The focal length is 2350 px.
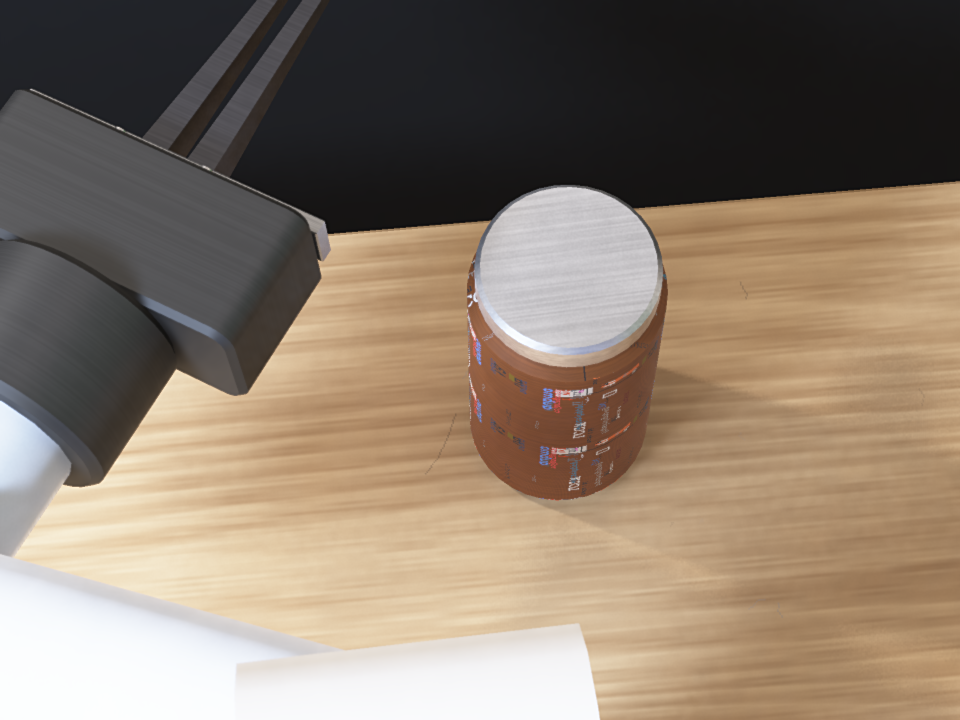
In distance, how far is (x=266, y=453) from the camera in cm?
98.9

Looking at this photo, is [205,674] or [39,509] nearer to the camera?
[205,674]

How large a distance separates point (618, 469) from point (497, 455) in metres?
0.05

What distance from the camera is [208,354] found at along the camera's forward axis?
758mm

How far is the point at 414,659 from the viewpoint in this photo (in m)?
0.50

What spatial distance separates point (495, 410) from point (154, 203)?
0.652 feet

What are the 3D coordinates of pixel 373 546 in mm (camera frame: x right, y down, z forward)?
(-44, 77, 973)

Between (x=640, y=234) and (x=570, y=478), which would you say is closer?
(x=640, y=234)

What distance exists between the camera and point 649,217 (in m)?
1.03

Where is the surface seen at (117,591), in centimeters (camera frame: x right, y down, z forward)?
(-9.5, 6.1, 61.4)

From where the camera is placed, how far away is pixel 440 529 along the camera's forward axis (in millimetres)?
975

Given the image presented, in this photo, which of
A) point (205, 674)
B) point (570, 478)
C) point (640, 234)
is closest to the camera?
point (205, 674)

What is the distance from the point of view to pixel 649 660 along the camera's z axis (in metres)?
0.95

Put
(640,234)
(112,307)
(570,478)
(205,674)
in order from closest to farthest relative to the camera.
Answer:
(205,674) < (112,307) < (640,234) < (570,478)

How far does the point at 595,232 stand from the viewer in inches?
33.82

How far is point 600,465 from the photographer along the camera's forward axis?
3.105 ft

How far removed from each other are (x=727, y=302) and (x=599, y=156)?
30.9 centimetres

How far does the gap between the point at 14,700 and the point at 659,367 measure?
0.46m

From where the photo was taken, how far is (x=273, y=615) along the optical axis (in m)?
0.96

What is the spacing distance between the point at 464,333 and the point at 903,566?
21.0 cm

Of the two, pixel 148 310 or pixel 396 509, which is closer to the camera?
pixel 148 310

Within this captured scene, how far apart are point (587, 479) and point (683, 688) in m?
0.09

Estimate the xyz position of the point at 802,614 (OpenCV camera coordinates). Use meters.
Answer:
(0.132, 0.104, 0.960)
